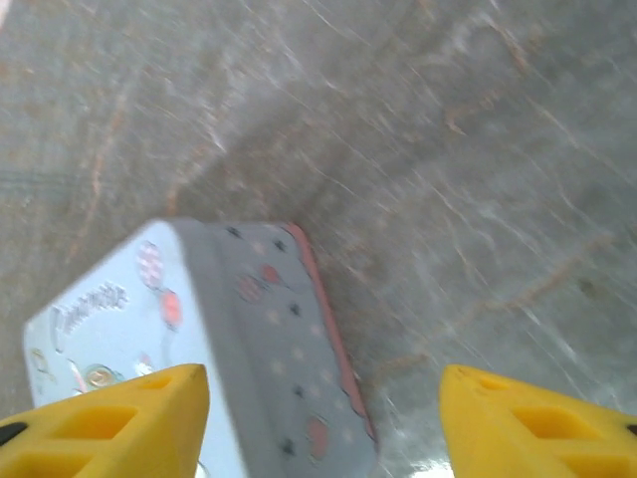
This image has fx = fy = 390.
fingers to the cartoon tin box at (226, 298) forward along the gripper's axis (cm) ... 5
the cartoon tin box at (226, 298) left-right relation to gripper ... left
